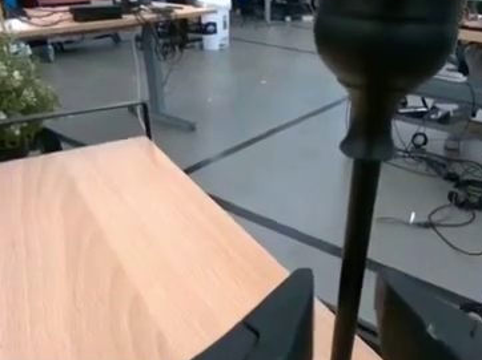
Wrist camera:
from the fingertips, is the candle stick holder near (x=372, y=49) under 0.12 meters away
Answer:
Yes.
